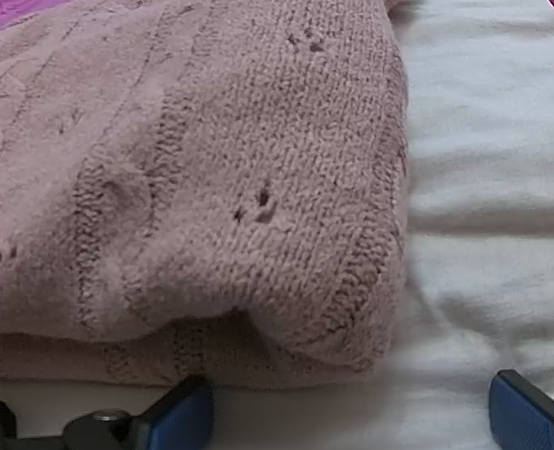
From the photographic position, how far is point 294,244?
12.1cm

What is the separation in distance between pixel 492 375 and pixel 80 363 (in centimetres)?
11.4

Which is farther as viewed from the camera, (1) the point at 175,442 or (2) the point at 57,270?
(2) the point at 57,270

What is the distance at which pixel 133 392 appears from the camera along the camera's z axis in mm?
162

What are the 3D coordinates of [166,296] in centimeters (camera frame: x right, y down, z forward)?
(-2.4, 1.5, 12.7)

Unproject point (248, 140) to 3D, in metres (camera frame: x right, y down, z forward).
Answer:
(-0.006, -0.019, 0.134)

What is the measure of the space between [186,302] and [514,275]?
3.53 inches

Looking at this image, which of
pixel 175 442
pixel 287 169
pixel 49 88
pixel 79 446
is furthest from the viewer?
pixel 49 88

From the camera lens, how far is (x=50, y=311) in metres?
0.148

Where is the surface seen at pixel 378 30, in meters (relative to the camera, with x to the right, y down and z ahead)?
(0.028, -0.056, 0.164)

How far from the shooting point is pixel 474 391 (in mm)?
141

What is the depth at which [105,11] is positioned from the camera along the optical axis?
0.831 feet

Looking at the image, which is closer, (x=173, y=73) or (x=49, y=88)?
(x=173, y=73)

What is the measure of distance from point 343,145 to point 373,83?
0.025m

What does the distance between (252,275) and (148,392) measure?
6.4cm

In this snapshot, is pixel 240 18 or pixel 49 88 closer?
pixel 240 18

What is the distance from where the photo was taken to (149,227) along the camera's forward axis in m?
0.136

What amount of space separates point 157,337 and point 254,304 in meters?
0.044

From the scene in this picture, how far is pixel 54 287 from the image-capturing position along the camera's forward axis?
0.147m

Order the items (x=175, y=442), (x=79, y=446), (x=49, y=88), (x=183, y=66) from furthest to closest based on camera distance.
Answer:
1. (x=49, y=88)
2. (x=183, y=66)
3. (x=175, y=442)
4. (x=79, y=446)

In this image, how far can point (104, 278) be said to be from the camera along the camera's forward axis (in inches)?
5.57

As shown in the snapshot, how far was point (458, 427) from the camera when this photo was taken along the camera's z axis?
0.445 feet

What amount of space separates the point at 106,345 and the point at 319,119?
84 mm
